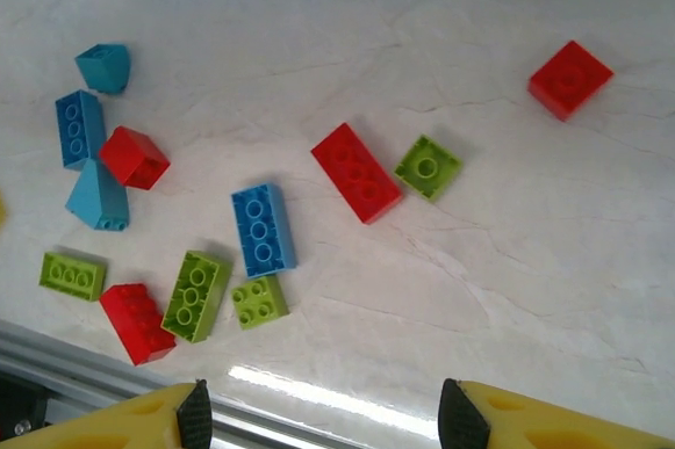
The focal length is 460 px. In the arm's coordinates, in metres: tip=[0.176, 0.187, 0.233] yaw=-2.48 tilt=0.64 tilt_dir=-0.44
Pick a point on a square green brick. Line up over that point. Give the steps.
Square green brick: at (429, 166)
Where the gripper would land: (431, 317)
Gap right in the image ≈ 0.005 m
Gap up in the image ≈ 0.096 m
Image right, in the arm's axes = (cos(yaw), sin(yaw)) = (cos(-2.48), sin(-2.48)) = (-0.789, -0.614)
Image up, in the arm's axes = (-sin(yaw), cos(yaw)) = (0.614, -0.789)
Move = gap right × image right + gap up × image up = 0.005 × (-0.789, -0.614) + 0.096 × (0.614, -0.789) = (0.055, -0.079) m
Goal = tip + move = (0.176, 0.187) + (0.055, -0.079) = (0.231, 0.108) m
Distance to move = √(0.055² + (-0.079)²) = 0.096 m
Lined up already (within 0.02 m)? 0.096 ≥ 0.02, so no
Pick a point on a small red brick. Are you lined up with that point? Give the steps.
Small red brick: at (569, 79)
Where the gripper would land: (431, 317)
Gap right in the image ≈ 0.087 m
Gap up in the image ≈ 0.139 m
Image right, in the arm's axes = (cos(yaw), sin(yaw)) = (cos(-2.48), sin(-2.48)) = (-0.789, -0.614)
Image up, in the arm's axes = (-sin(yaw), cos(yaw)) = (0.614, -0.789)
Move = gap right × image right + gap up × image up = 0.087 × (-0.789, -0.614) + 0.139 × (0.614, -0.789) = (0.017, -0.163) m
Goal = tip + move = (0.176, 0.187) + (0.017, -0.163) = (0.193, 0.024) m
Distance to move = √(0.017² + (-0.163)²) = 0.164 m
Lined up (within 0.02 m)? 0.164 ≥ 0.02, so no
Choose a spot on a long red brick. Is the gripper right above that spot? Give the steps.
Long red brick: at (356, 173)
Where the gripper would land: (431, 317)
Gap right in the image ≈ -0.043 m
Gap up in the image ≈ 0.096 m
Image right, in the arm's axes = (cos(yaw), sin(yaw)) = (cos(-2.48), sin(-2.48)) = (-0.789, -0.614)
Image up, in the arm's axes = (-sin(yaw), cos(yaw)) = (0.614, -0.789)
Move = gap right × image right + gap up × image up = -0.043 × (-0.789, -0.614) + 0.096 × (0.614, -0.789) = (0.093, -0.049) m
Goal = tip + move = (0.176, 0.187) + (0.093, -0.049) = (0.269, 0.138) m
Distance to move = √(0.093² + (-0.049)²) = 0.105 m
Lined up (within 0.02 m)? 0.105 ≥ 0.02, so no
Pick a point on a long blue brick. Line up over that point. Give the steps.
Long blue brick: at (261, 227)
Where the gripper would land: (431, 317)
Gap right in the image ≈ -0.116 m
Gap up in the image ≈ 0.064 m
Image right, in the arm's axes = (cos(yaw), sin(yaw)) = (cos(-2.48), sin(-2.48)) = (-0.789, -0.614)
Image up, in the arm's axes = (-sin(yaw), cos(yaw)) = (0.614, -0.789)
Move = gap right × image right + gap up × image up = -0.116 × (-0.789, -0.614) + 0.064 × (0.614, -0.789) = (0.131, 0.021) m
Goal = tip + move = (0.176, 0.187) + (0.131, 0.021) = (0.307, 0.208) m
Distance to move = √(0.131² + 0.021²) = 0.133 m
Lined up already (within 0.02 m)? 0.133 ≥ 0.02, so no
